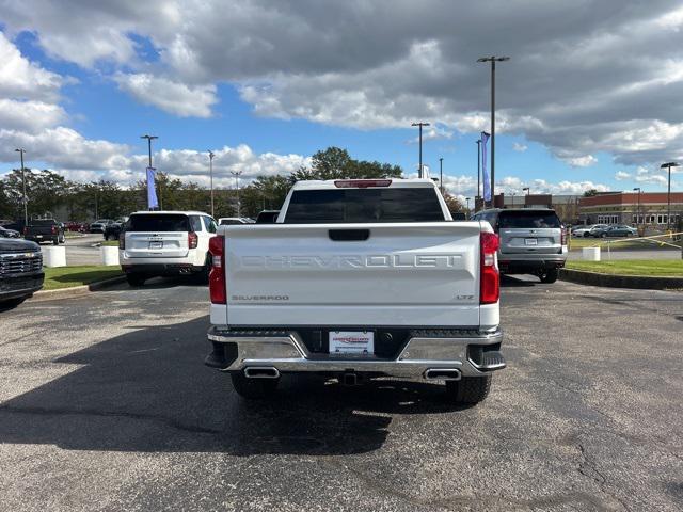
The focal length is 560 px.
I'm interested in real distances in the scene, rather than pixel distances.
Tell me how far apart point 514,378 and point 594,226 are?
71.3m

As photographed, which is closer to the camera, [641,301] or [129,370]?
[129,370]

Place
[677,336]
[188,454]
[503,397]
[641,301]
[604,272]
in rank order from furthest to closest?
[604,272]
[641,301]
[677,336]
[503,397]
[188,454]

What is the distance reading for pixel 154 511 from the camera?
3121mm

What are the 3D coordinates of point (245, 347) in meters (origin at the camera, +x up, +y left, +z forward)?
(-0.65, 0.68, 3.99)

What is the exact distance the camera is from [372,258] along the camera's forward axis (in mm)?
3861

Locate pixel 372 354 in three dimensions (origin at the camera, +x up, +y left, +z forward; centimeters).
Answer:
(-70, -22, 394)

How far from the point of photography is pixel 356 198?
5.98 metres

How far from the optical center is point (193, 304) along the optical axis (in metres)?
10.8

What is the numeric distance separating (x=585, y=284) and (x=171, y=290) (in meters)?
10.1

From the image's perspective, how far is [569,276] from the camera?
14898 mm

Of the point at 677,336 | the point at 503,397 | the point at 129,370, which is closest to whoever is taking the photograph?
the point at 503,397

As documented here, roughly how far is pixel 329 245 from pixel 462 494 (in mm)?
1796

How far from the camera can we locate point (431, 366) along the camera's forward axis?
383 cm

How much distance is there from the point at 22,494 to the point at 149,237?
1029 cm

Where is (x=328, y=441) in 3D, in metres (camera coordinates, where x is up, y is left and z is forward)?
(-1.35, 0.10, 4.07)

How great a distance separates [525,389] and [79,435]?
3.87 metres

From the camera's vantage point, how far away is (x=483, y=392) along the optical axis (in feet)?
15.3

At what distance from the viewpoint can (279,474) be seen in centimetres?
355

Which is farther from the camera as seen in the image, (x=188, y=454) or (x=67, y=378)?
(x=67, y=378)

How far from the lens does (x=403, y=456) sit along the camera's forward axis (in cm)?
382

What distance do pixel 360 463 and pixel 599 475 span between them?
1517 mm

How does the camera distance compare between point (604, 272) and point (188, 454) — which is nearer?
point (188, 454)
